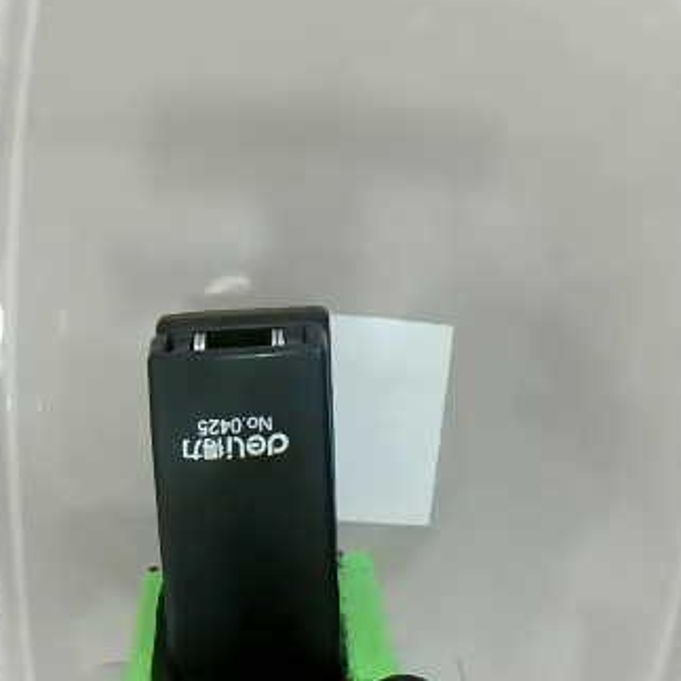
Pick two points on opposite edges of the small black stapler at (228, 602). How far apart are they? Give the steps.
Physical size ≈ 2.8 cm
Edge pixels: (161, 606), (340, 596)
Size in the image = √((340 - 161)² + (606 - 596)²) = 179 px
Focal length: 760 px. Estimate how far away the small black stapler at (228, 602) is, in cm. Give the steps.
Depth = focal length · physical size / size in the image = 760 · 2.8 / 179 = 11.9 cm
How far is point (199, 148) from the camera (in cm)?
16.1
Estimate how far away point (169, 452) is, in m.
0.111
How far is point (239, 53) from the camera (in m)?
0.157
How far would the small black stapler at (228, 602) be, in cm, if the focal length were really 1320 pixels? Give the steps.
Depth = focal length · physical size / size in the image = 1320 · 2.8 / 179 = 20.6 cm
